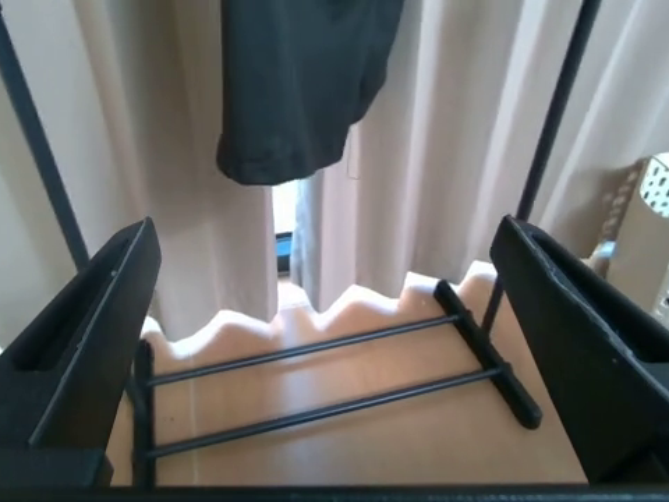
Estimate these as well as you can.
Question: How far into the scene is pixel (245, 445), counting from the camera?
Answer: 869 mm

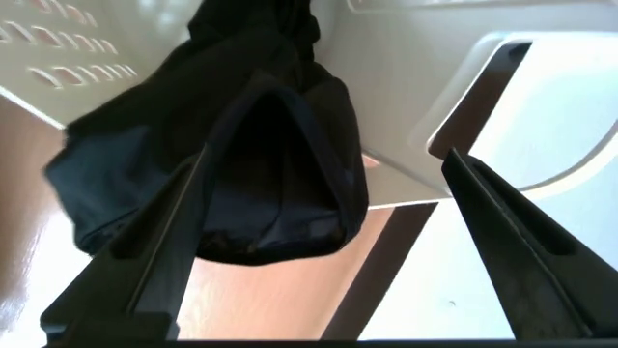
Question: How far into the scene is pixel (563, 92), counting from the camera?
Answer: 449 mm

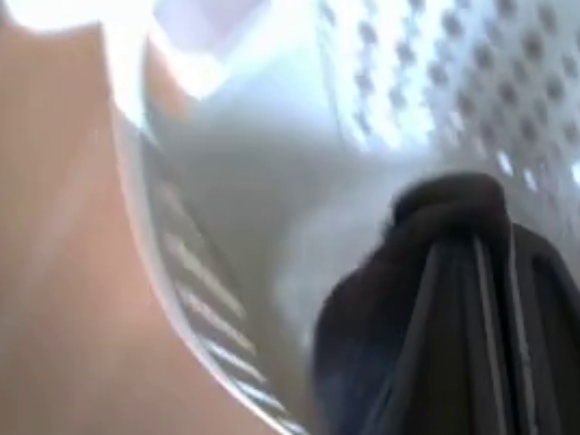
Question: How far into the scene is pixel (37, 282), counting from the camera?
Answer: 743 mm

